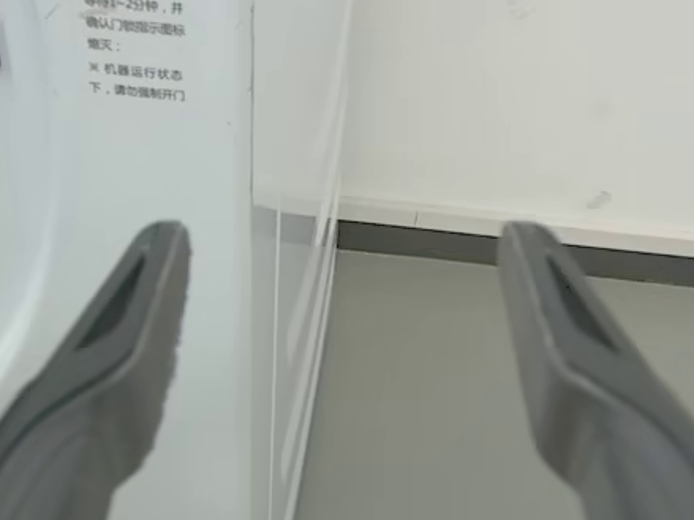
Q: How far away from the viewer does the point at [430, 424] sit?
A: 779 millimeters
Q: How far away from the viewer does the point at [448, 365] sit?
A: 848 millimeters
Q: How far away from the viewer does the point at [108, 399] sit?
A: 82 millimeters
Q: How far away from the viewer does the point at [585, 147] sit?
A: 890 millimeters
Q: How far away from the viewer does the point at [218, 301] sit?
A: 278 millimeters
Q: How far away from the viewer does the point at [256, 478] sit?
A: 360 millimeters
